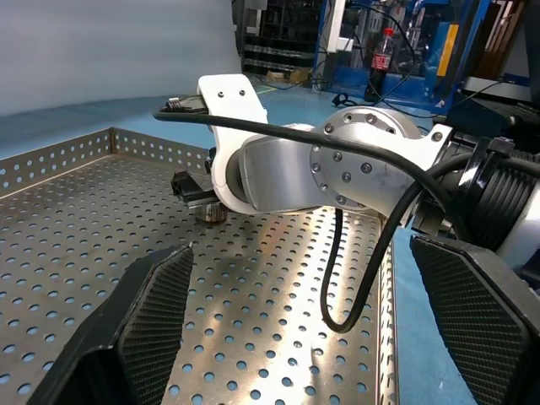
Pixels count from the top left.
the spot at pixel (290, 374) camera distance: 20.0 centimeters
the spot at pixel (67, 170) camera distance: 39.7 centimeters
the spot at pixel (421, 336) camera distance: 24.5 centimeters
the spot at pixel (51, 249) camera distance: 27.5 centimeters
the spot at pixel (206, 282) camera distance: 26.2 centimeters
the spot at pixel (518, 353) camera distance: 6.1 centimeters
